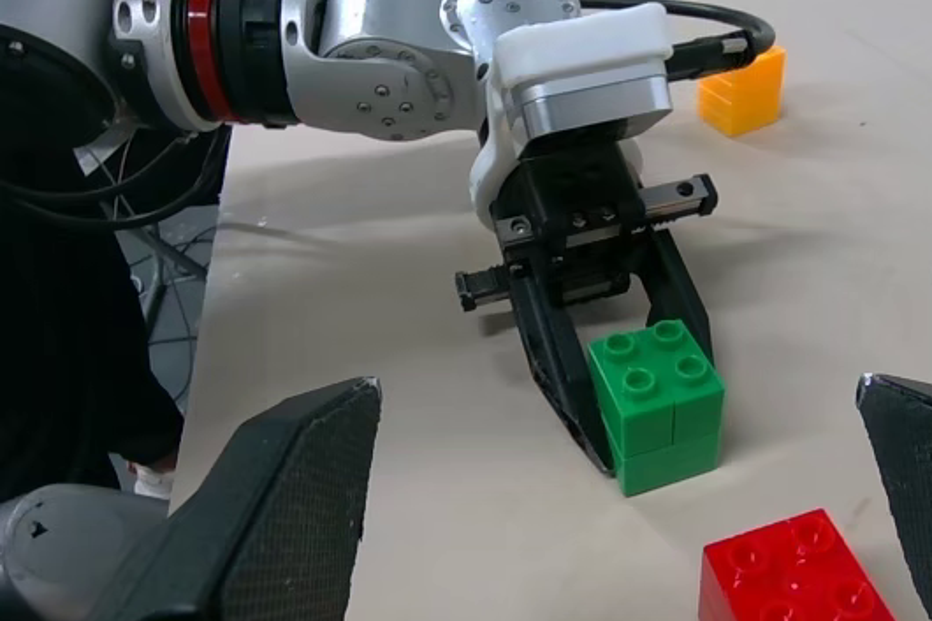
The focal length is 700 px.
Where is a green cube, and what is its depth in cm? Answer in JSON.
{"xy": [653, 398], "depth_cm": 19.5}
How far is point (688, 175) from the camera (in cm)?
33.6
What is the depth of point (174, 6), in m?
0.250
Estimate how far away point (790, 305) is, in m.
0.263
